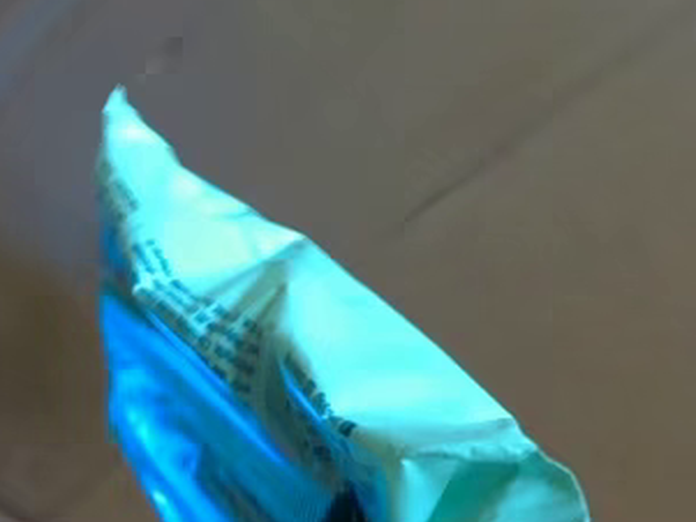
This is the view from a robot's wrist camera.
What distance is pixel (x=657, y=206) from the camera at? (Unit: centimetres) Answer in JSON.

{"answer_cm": 25.6}

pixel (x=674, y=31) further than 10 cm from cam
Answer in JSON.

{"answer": true}

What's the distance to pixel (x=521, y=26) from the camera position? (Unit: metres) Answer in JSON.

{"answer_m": 0.228}

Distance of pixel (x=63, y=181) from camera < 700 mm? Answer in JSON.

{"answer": true}

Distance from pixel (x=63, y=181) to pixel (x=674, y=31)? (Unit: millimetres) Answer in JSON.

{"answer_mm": 213}

